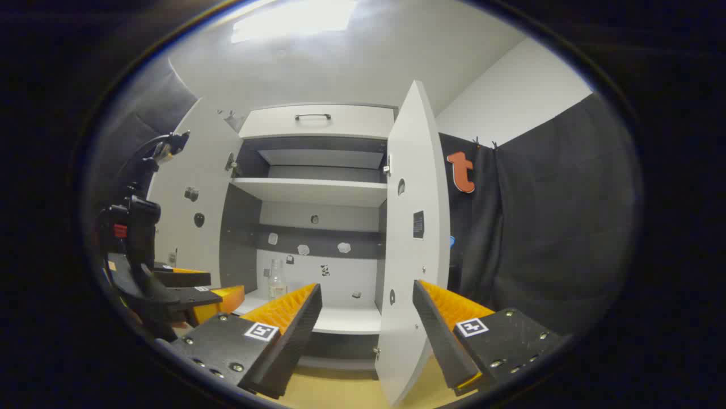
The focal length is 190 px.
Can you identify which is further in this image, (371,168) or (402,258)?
(371,168)

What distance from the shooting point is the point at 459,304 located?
0.309ft

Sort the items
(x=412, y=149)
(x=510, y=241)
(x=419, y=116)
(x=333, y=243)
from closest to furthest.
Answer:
(x=419, y=116) → (x=412, y=149) → (x=333, y=243) → (x=510, y=241)

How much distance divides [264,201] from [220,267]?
1.230 ft

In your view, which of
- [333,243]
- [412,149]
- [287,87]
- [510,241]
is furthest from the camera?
[287,87]

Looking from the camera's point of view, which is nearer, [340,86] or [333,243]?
[333,243]

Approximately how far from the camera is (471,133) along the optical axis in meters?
1.43

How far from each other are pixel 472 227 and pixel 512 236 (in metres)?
0.29

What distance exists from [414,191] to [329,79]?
83.18 inches

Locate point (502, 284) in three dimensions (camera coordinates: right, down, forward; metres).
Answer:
(0.815, 0.503, 0.754)

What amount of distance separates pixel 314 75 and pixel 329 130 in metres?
1.77

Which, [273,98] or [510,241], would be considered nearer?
[510,241]

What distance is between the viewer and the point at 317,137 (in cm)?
48.9

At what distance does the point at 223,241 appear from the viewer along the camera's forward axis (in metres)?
0.42

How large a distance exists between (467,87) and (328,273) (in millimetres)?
2507

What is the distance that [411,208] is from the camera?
28.0cm

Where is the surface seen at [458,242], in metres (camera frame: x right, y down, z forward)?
(0.491, 0.197, 0.843)

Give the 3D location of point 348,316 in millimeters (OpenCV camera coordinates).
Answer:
(-52, 416, 523)

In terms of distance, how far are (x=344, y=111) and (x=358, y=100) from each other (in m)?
1.86

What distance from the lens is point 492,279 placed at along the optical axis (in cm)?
81.3

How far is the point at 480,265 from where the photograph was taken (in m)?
0.82

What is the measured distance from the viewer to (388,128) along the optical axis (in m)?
0.50

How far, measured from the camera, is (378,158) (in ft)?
2.10
